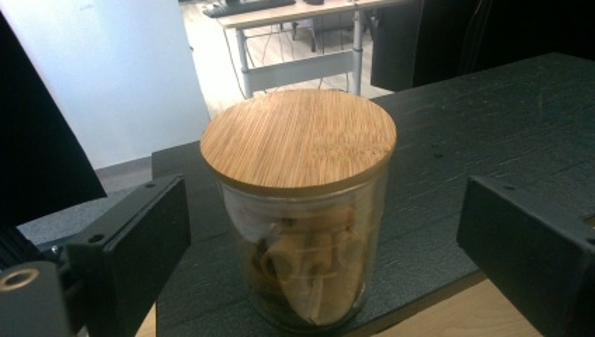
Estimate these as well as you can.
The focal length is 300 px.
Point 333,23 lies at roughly 117 in from the camera.
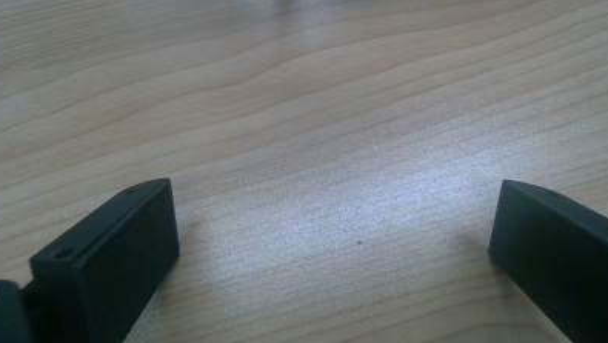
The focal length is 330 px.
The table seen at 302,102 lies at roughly 5 in from the camera.
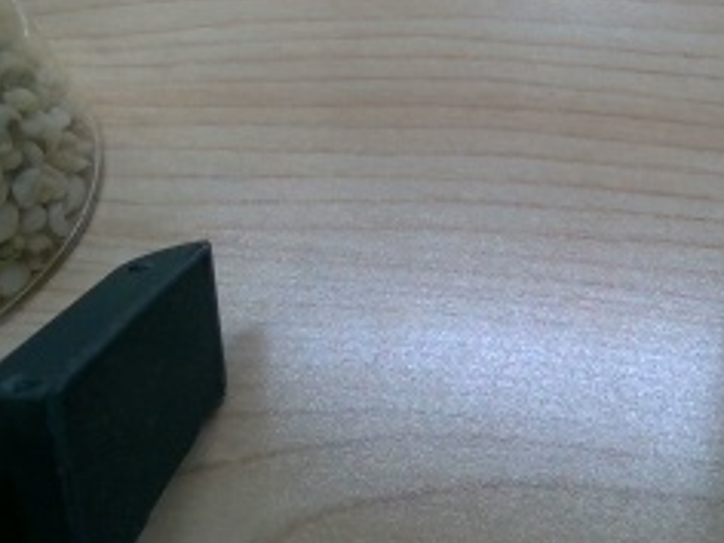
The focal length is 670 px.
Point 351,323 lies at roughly 4 in from the camera.
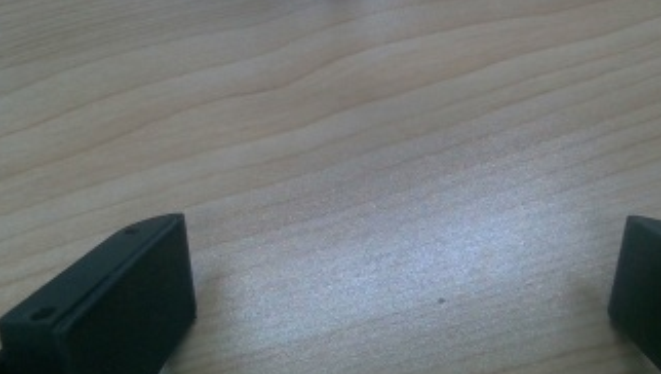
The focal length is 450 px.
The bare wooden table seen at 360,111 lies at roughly 5 in from the camera.
